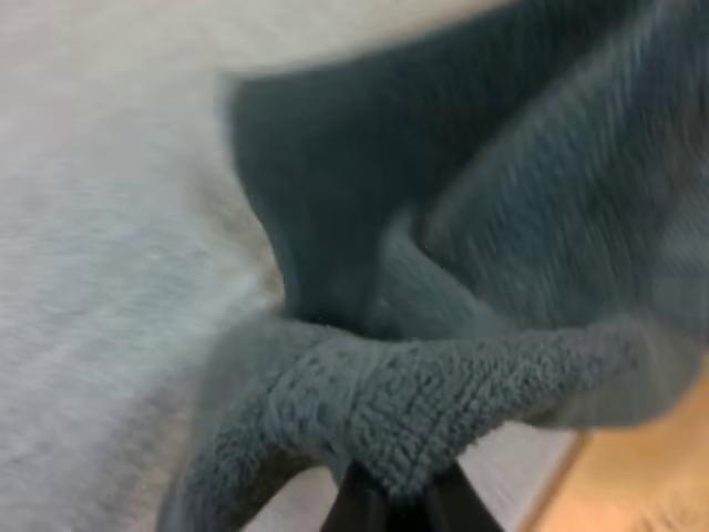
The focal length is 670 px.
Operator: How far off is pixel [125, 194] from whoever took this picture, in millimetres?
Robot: 379 mm
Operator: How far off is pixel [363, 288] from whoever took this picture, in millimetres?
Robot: 351 mm
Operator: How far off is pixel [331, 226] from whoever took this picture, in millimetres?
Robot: 361 mm
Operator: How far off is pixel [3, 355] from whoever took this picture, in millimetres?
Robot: 336 mm
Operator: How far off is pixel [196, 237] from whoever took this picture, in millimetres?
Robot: 382 mm
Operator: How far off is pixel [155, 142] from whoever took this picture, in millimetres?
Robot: 394 mm
